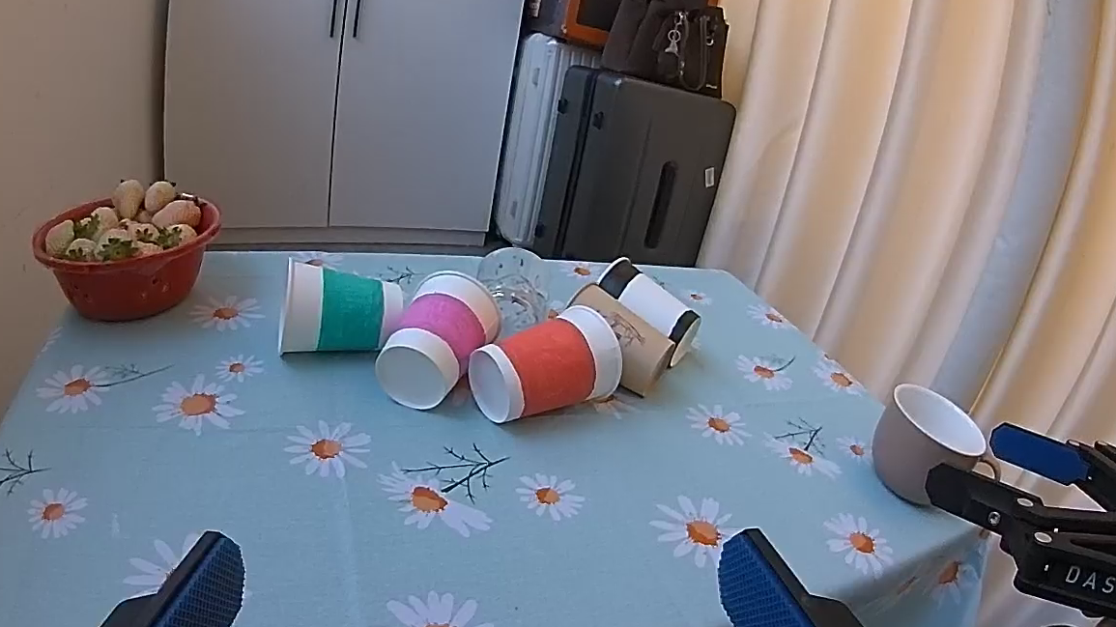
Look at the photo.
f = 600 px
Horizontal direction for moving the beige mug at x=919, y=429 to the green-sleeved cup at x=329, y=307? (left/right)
left
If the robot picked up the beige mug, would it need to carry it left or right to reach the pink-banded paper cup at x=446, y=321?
left
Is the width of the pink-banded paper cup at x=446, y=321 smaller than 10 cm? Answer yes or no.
Yes
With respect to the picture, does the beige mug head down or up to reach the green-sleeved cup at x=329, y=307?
up
